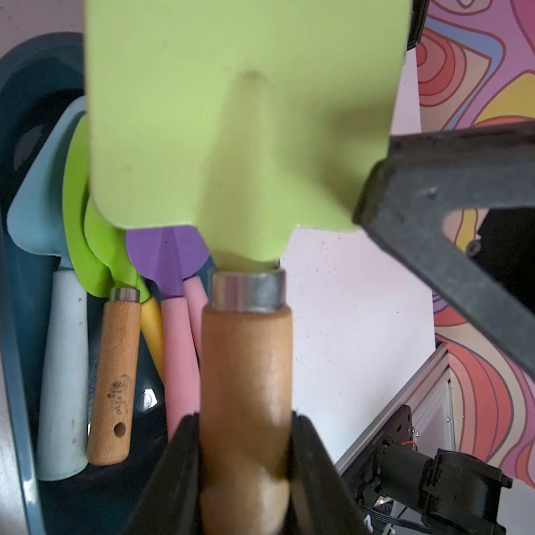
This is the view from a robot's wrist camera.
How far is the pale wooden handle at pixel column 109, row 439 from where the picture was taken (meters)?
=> 0.18 m
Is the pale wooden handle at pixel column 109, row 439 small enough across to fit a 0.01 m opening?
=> no
